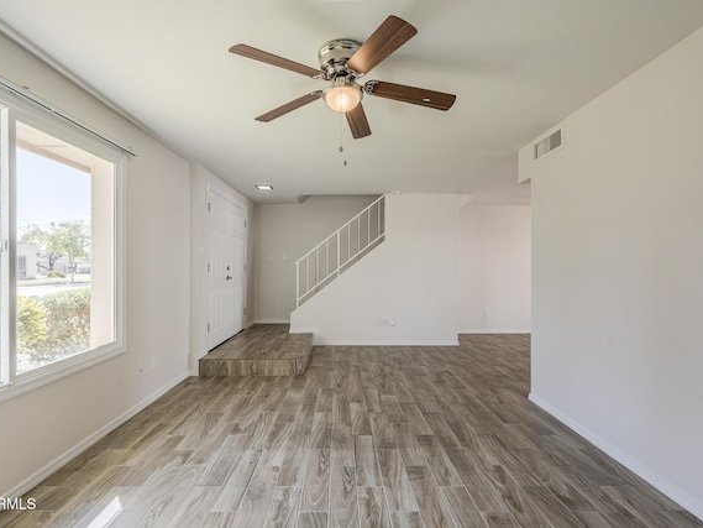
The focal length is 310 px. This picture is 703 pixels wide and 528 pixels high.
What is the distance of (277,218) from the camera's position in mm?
6325

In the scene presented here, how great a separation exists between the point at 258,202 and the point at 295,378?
3728mm

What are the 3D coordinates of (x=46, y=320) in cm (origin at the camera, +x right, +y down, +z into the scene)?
(-197, 37, 195)

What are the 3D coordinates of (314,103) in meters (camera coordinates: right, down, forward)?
(-0.28, -1.18, 2.29)

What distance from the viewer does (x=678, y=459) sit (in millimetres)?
1785

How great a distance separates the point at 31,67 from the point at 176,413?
2665 mm

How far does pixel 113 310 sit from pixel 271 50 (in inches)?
89.1

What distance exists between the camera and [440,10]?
4.91 ft

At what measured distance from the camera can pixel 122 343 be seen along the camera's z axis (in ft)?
8.29

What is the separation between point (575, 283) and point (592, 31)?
1.75m

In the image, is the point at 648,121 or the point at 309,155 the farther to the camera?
the point at 309,155

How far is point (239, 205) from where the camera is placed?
5.22 metres

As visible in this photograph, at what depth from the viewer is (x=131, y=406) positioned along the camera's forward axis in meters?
2.65

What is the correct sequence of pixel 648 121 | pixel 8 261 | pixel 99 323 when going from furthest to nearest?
pixel 99 323, pixel 648 121, pixel 8 261

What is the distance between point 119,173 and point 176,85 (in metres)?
0.96

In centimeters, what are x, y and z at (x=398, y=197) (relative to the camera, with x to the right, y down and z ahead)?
(76, -110, 520)

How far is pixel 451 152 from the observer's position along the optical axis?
11.1 feet

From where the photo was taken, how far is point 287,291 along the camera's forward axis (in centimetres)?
632

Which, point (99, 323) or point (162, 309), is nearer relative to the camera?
point (99, 323)

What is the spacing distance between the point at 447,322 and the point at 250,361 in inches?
125

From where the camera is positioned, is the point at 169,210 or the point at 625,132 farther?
the point at 169,210

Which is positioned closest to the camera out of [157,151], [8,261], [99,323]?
[8,261]

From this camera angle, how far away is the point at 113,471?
6.33 ft
